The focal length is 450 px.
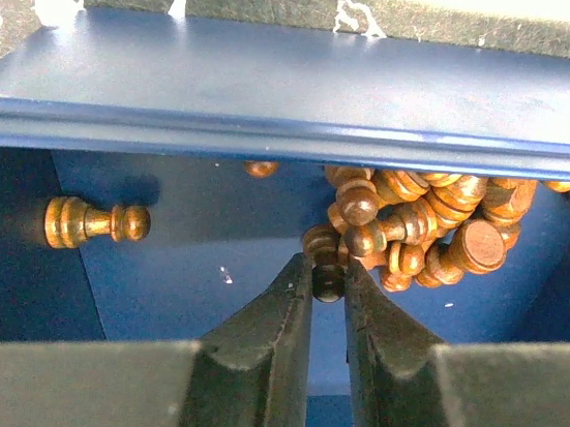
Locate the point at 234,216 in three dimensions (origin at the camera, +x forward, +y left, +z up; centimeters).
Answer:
(15.5, 1.7, -0.1)

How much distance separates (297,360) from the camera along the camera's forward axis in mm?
91

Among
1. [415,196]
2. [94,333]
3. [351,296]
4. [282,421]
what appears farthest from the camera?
[94,333]

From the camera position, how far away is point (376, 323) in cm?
8.7

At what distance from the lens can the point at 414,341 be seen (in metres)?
0.076

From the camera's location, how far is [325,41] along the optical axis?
4.32 inches

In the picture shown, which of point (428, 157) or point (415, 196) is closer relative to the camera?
point (428, 157)

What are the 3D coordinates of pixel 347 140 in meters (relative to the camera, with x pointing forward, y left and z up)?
(0.076, -0.011, 0.013)

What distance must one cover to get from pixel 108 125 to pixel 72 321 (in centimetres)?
10.7

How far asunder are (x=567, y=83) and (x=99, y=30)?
0.364 feet

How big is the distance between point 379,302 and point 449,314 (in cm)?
11.1

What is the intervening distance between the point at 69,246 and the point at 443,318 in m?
0.151

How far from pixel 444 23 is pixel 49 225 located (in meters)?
0.124

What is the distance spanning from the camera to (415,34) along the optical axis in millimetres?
117

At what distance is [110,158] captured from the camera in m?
0.139

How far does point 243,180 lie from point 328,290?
0.044m

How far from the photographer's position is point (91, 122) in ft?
0.242

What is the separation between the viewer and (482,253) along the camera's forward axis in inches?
5.25

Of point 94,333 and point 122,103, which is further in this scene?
point 94,333

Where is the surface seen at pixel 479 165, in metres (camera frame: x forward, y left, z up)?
(0.075, -0.034, 0.008)

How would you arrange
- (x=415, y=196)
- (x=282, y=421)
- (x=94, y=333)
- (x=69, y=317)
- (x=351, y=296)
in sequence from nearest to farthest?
(x=282, y=421) < (x=351, y=296) < (x=415, y=196) < (x=69, y=317) < (x=94, y=333)

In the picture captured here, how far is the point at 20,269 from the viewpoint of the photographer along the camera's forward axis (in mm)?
121

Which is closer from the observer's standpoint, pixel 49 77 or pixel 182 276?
pixel 49 77
